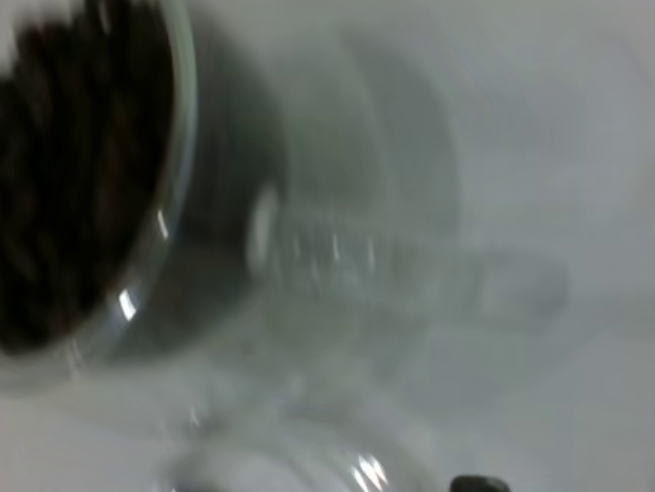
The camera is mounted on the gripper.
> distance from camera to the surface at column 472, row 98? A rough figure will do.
22 cm
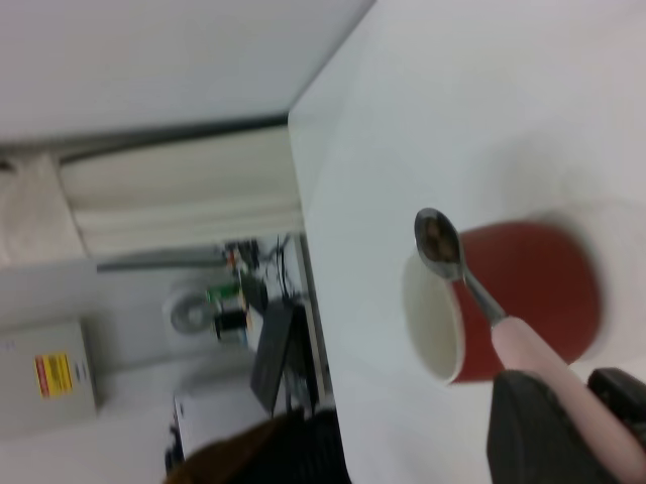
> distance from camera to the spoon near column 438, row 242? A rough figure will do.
22 cm
